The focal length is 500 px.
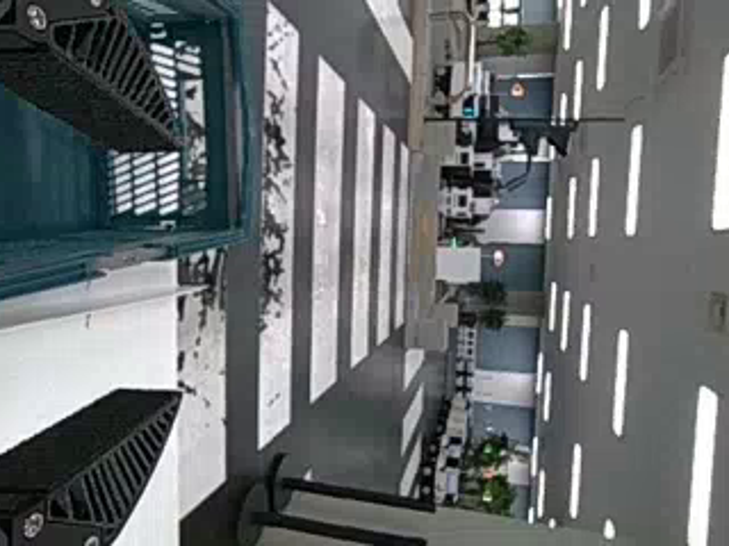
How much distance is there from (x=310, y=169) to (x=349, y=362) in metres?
1.756

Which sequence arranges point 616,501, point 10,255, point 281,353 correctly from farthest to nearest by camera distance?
point 616,501 > point 281,353 > point 10,255

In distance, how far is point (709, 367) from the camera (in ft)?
11.992

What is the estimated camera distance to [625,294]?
6010 millimetres

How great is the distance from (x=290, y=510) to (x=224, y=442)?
100.2cm

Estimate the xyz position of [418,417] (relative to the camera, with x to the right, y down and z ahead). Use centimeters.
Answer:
(89.2, 241.6, 827.6)

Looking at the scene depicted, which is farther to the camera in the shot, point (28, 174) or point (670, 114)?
point (670, 114)

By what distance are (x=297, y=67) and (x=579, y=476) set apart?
7.680 metres

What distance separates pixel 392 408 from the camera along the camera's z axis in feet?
20.104

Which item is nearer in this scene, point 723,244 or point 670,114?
point 723,244

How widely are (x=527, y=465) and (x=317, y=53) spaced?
13431 mm

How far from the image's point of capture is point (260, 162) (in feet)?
7.883

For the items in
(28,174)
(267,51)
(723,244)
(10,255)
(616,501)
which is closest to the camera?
(10,255)

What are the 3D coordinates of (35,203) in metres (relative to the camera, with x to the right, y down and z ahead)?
(-0.278, -0.059, 0.408)

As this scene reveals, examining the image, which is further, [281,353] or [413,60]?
[413,60]

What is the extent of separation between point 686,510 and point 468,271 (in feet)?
17.785

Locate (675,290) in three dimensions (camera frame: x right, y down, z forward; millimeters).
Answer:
(2764, 150, 4412)

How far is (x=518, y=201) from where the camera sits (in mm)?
14272

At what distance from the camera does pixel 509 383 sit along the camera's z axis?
14.664 metres

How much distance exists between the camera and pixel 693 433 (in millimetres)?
3862

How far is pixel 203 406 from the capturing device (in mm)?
2028

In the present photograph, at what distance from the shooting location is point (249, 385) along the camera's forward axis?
2.407 m

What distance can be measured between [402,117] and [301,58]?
310.1 centimetres
